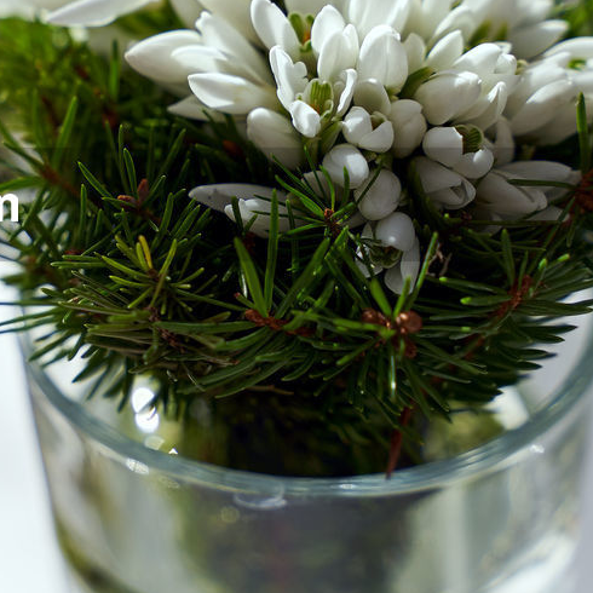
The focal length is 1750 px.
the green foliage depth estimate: 20 centimeters
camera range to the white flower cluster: 22 centimeters
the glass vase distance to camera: 23 centimeters
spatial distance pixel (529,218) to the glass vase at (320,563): 5 centimeters
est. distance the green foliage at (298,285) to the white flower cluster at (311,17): 4 centimeters
